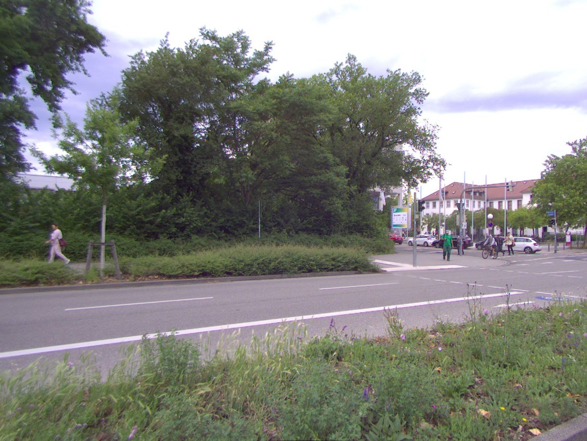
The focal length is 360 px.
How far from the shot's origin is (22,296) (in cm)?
871

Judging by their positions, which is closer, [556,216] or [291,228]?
[291,228]

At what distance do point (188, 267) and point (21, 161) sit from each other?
3008cm

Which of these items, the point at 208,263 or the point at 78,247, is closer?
the point at 208,263

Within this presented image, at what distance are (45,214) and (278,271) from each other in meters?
10.8

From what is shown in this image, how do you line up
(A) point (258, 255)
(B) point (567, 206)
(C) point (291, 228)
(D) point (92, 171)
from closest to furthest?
(D) point (92, 171) → (A) point (258, 255) → (C) point (291, 228) → (B) point (567, 206)

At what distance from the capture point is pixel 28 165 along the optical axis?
33.6m

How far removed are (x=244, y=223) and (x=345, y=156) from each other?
15.4 m

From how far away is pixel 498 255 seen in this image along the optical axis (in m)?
24.5

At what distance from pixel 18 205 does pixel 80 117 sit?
7.89 metres

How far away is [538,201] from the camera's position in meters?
39.7

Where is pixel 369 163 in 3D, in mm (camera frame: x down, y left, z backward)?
(-4833, -6708, -31599)

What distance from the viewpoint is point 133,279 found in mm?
10843

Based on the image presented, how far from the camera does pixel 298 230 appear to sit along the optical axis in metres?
21.7

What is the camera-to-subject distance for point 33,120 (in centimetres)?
3516

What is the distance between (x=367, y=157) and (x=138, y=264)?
24834 millimetres

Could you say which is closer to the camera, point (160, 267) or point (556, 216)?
point (160, 267)

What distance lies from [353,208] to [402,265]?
9.51 metres

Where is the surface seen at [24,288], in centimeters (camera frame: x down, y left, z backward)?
(168, 690, -966)

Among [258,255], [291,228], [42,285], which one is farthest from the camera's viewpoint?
[291,228]

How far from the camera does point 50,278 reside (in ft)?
33.7

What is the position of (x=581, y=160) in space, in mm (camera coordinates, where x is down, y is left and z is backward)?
(-6471, -32069, -38615)

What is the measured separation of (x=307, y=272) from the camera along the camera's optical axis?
13.5 meters
